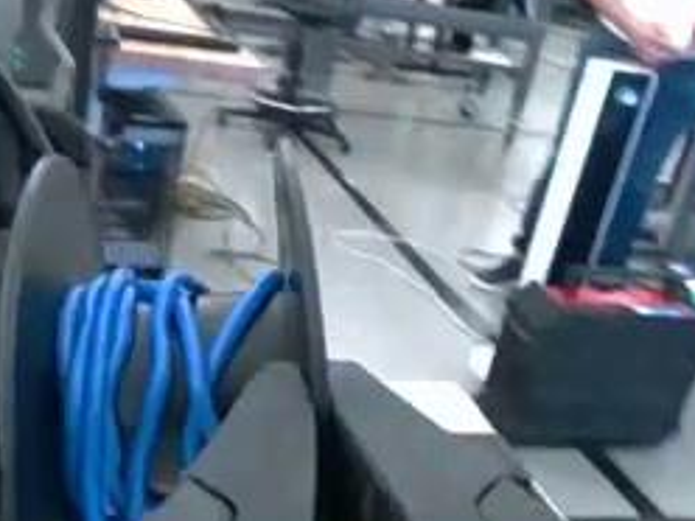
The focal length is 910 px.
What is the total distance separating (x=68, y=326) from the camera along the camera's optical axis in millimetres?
125

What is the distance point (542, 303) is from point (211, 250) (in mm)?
1243

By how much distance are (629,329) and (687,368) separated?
0.23 metres

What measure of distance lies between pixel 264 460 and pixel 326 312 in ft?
9.05

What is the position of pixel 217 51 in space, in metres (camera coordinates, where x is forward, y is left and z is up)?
(2.029, 0.301, 0.475)

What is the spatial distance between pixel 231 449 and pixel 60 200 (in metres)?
0.07

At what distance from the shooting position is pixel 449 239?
3.60 m

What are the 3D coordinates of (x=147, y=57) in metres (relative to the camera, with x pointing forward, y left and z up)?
(1.889, 0.431, 0.435)

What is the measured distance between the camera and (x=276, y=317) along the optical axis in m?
0.12

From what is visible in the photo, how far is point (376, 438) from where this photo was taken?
0.08 metres

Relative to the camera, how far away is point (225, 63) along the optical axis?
6.391 feet

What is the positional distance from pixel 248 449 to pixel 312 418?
0.038 feet

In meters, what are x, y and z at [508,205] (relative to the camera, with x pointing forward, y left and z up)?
(4.150, -0.698, 0.245)

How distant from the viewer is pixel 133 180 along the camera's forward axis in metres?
2.66

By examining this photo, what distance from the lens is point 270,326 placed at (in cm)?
12.4

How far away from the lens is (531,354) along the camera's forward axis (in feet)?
7.34

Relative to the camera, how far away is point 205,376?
121 mm

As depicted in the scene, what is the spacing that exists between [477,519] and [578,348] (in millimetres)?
2260
